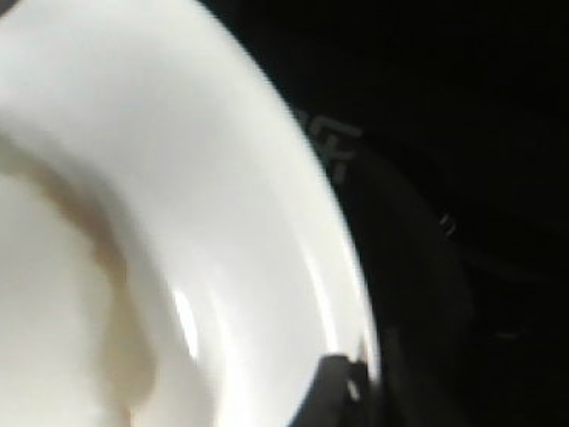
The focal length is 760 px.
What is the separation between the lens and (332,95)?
0.19 meters

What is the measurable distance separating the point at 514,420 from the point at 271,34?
0.368 ft

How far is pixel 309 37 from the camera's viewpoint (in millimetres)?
194

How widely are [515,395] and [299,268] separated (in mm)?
71

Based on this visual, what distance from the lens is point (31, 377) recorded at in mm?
146

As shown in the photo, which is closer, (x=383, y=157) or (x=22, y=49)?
(x=22, y=49)

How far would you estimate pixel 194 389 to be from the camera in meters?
0.14

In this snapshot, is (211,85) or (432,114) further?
(432,114)

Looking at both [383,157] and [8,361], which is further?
[383,157]

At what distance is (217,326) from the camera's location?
0.14 meters

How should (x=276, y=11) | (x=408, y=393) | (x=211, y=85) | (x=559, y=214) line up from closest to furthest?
1. (x=408, y=393)
2. (x=211, y=85)
3. (x=559, y=214)
4. (x=276, y=11)

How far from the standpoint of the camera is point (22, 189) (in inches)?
5.70

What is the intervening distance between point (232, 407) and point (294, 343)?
20mm

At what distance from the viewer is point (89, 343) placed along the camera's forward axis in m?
0.14

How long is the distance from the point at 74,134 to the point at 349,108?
7.1 cm

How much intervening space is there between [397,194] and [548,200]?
35 millimetres

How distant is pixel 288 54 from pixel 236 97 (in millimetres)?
74

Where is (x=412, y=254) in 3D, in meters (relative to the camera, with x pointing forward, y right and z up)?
(0.176, 0.030, -0.010)

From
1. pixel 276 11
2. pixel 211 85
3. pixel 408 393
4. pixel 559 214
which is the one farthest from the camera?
pixel 276 11

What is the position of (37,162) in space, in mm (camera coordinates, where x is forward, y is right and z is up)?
(146, -45, 10)

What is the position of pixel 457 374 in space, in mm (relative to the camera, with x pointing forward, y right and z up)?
(172, 40, -37)

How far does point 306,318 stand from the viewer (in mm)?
127

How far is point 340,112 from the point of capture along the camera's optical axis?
18.8 cm
